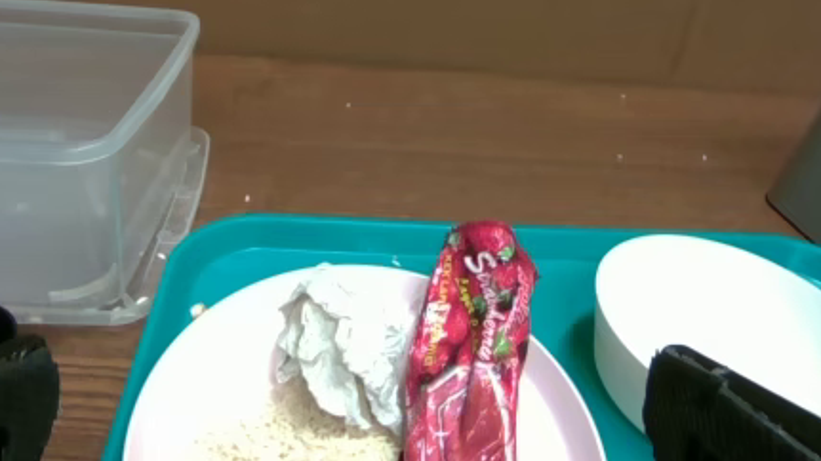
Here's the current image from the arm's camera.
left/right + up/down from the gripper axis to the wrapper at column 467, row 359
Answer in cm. 4.6 centimeters to the right; 11.3 centimeters down
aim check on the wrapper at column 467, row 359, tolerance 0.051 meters no
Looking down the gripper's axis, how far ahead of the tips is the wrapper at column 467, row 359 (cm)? around 11.7 centimeters
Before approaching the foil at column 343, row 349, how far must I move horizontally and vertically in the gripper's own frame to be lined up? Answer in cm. 0.4 centimeters to the left; 11.7 centimeters down
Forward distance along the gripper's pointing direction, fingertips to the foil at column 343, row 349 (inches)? around 4.9 inches
